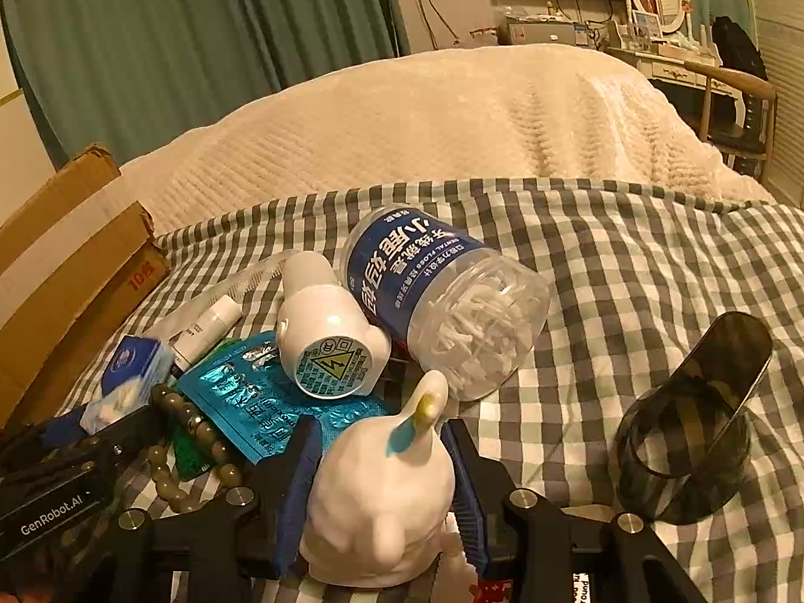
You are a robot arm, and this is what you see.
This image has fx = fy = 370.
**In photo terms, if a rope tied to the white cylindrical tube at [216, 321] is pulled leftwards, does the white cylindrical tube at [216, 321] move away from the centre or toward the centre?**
away from the centre

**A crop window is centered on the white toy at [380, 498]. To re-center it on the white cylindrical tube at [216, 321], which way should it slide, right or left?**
left

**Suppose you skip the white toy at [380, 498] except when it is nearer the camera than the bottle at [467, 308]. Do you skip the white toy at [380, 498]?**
no

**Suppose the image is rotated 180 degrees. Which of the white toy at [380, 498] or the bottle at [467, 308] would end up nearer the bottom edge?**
the bottle

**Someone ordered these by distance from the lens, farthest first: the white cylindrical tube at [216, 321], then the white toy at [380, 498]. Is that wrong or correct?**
correct

